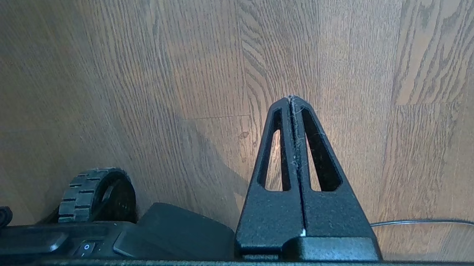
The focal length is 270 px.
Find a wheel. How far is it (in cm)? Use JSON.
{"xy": [99, 195], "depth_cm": 44.3}
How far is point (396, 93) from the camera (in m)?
0.454
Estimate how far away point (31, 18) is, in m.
0.420
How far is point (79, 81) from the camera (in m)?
0.461
